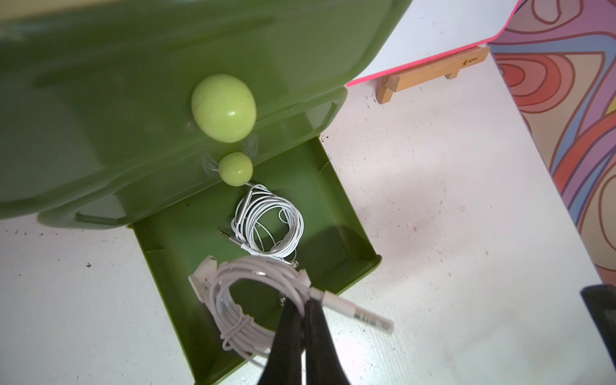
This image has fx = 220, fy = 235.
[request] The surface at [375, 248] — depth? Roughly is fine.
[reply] 0.29 metres
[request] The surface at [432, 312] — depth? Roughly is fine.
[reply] 0.29 metres
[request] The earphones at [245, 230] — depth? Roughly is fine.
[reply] 0.25 metres
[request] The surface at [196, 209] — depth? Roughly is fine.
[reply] 0.25 metres
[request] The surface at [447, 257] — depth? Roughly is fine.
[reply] 0.31 metres
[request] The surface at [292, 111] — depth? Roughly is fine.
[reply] 0.14 metres
